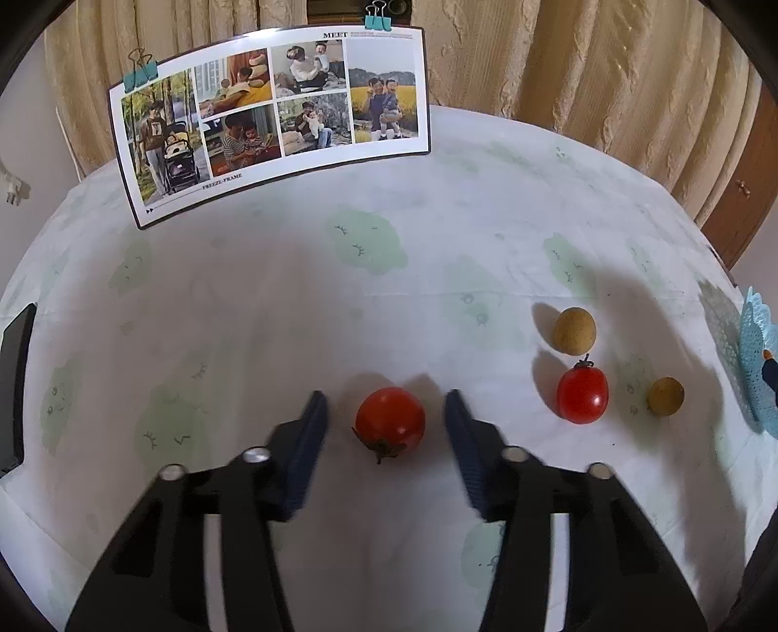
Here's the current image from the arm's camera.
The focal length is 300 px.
Prompt: In pixel coordinates, is x of the tan round fruit at (574,330) minus x of the small red tomato at (390,420) negative or positive?
[1] negative
[2] positive
Response: 2

Prompt: If the small red tomato at (390,420) drifted to the left in the image, would it gain clearance from the tan round fruit at (574,330)?
[1] yes
[2] no
Response: 1

